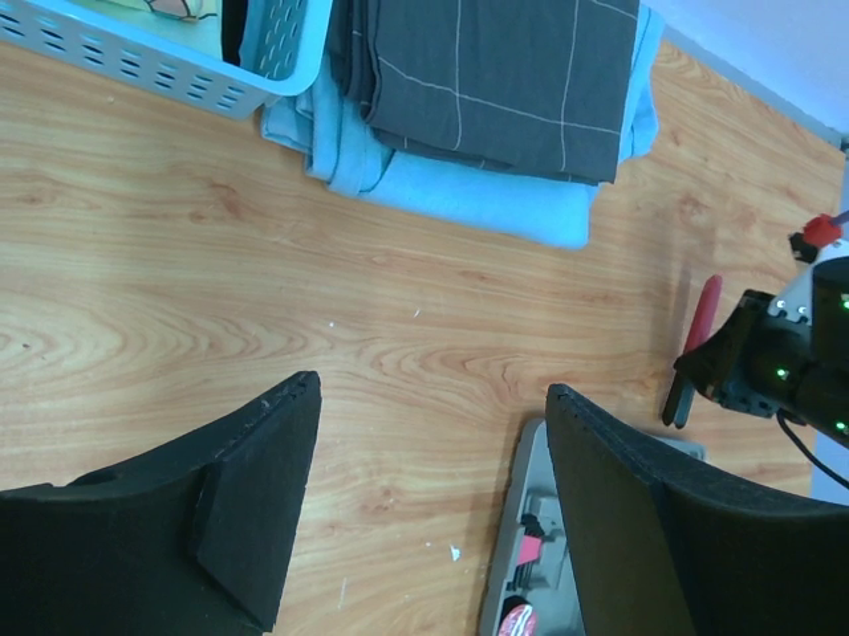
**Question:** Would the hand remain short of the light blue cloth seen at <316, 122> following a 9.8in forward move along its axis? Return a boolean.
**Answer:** False

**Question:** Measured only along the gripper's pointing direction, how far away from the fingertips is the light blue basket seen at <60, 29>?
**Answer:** 14.6cm or so.

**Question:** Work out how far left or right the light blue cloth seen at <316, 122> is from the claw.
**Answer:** Should be 7.0cm to the left.

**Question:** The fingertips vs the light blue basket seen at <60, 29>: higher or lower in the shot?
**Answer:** In the shot, the fingertips appear lower than the light blue basket seen at <60, 29>.

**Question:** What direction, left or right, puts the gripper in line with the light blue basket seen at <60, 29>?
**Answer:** I'd say left.

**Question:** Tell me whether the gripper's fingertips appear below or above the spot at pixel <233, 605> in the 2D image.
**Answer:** In the 2D image, the gripper's fingertips are above the spot at pixel <233, 605>.

